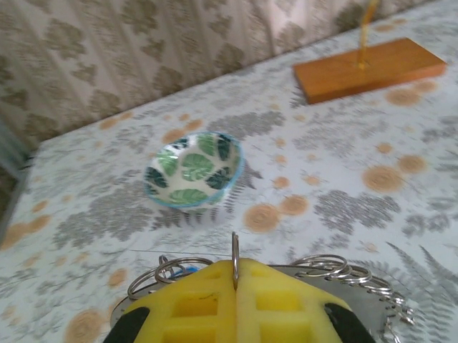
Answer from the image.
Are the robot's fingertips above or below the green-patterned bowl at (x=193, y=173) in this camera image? Below
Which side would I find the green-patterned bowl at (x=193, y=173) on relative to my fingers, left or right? Left
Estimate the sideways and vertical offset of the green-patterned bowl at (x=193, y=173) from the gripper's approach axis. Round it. Left 5 centimeters and down 10 centimeters
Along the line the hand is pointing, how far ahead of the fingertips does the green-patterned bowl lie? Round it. Approximately 27 centimeters
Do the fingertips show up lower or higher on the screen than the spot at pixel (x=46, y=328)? Higher
